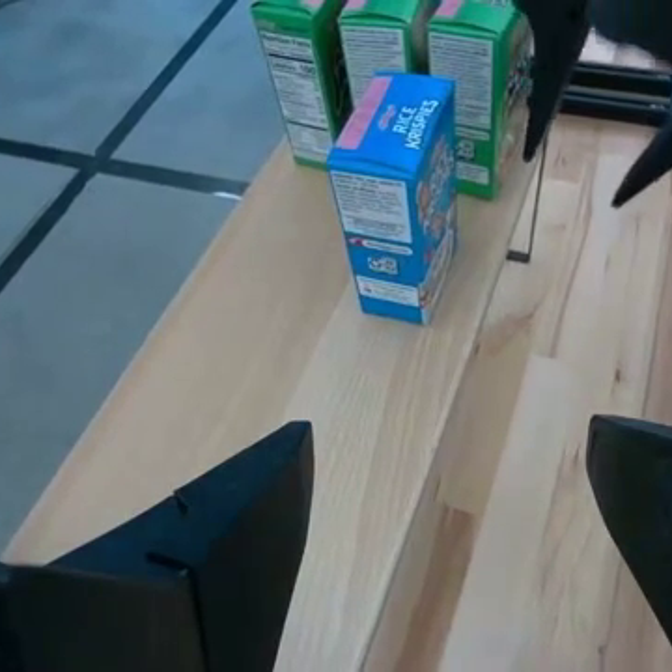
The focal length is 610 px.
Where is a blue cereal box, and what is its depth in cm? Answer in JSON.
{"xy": [392, 161], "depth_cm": 27.3}
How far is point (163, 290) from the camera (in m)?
1.694
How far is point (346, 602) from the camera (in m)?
0.284
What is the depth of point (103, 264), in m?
1.771
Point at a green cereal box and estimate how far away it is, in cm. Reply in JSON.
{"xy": [305, 43], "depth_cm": 36.3}
